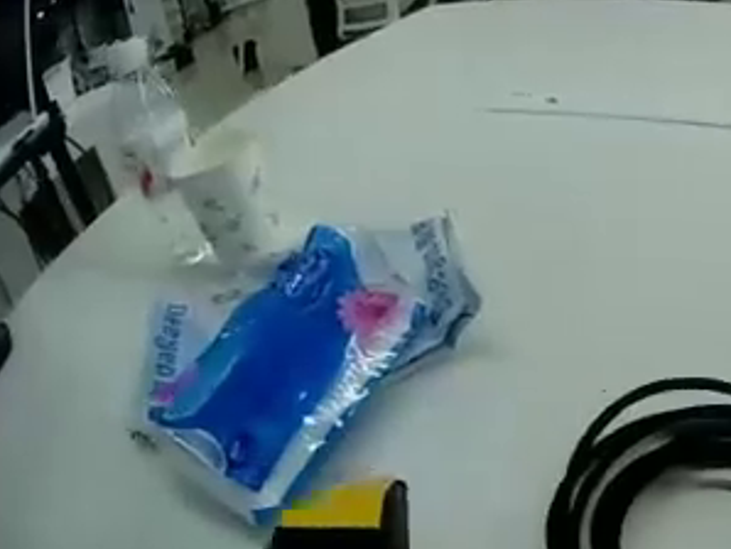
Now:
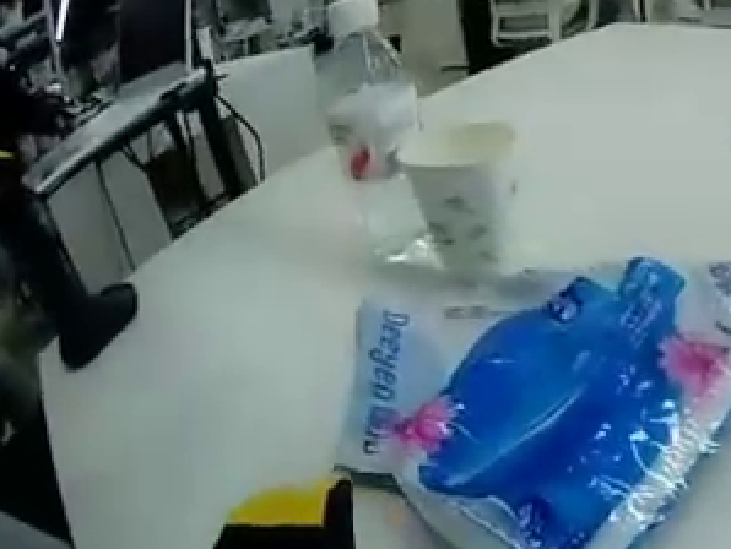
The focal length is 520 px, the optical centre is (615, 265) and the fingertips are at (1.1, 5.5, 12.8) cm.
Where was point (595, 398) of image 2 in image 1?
[296, 350]
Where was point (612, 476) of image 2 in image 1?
[298, 412]
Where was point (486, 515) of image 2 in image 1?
[203, 450]
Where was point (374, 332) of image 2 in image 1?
[159, 323]
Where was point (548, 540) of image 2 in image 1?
[250, 466]
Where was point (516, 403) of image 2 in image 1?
[240, 362]
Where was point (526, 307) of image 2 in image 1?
[267, 284]
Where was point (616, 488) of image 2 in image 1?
[299, 421]
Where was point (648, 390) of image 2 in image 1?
[333, 339]
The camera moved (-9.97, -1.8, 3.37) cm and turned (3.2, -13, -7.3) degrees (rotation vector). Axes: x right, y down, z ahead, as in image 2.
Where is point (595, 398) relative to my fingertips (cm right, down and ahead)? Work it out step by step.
Match in image 1: (296, 350)
Lens distortion: too large to triangulate
Estimated depth ≈ 18.1 cm
Right of the camera ≈ -0.7 cm
Down from the camera ≈ 4.8 cm
Offset = (right, down, depth) - fingertips = (-0.7, 4.8, 18.1) - (1.1, 5.5, 12.8) = (-1.8, -0.7, 5.3) cm
Is that point where the fingertips would close? no
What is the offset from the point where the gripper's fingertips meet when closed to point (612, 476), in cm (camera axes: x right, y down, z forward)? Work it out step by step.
Match in image 1: (298, 412)
Lens distortion: too large to triangulate
Estimated depth ≈ 17.4 cm
Right of the camera ≈ -0.1 cm
Down from the camera ≈ 7.5 cm
Offset = (right, down, depth) - fingertips = (-0.1, 7.5, 17.4) - (1.1, 5.5, 12.8) = (-1.2, 2.0, 4.6) cm
Is that point where the fingertips would close? no
